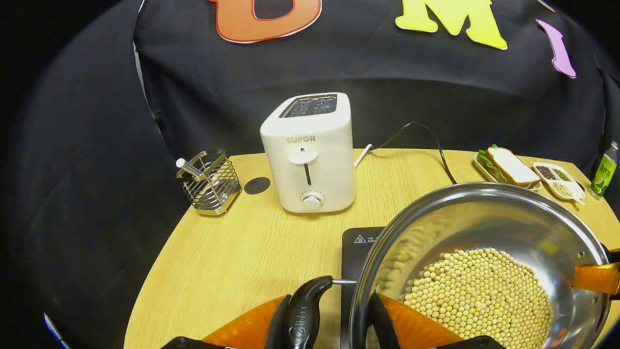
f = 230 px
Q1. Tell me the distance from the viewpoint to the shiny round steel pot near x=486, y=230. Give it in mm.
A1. About 172 mm.

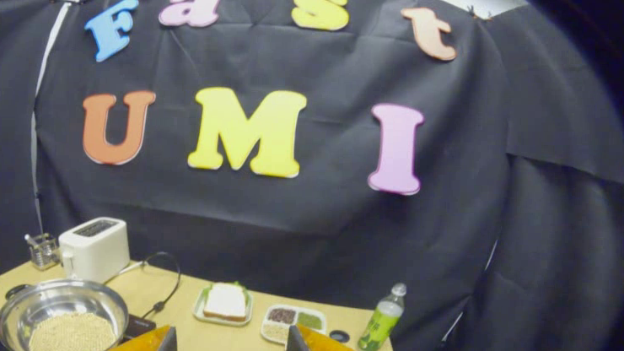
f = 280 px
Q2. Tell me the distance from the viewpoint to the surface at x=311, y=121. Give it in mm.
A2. About 857 mm.

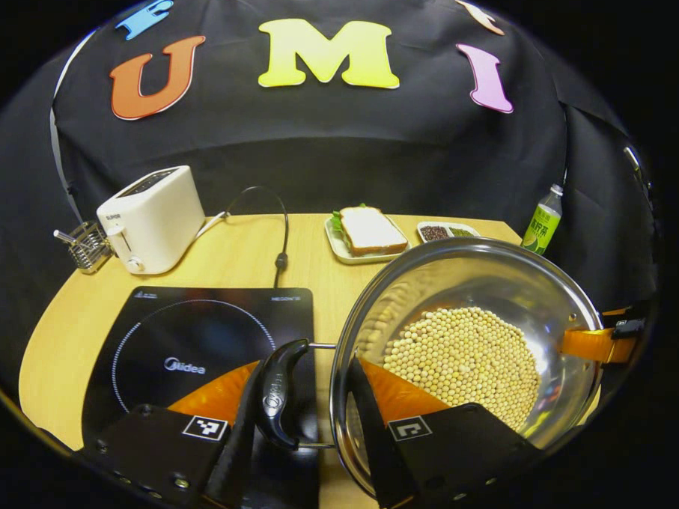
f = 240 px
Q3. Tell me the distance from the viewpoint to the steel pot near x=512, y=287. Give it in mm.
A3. About 210 mm.

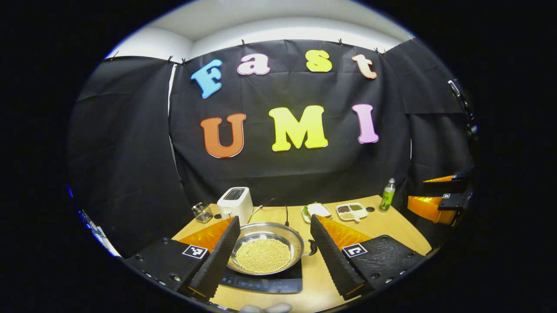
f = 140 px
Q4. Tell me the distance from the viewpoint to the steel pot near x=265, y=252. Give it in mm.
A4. About 354 mm.

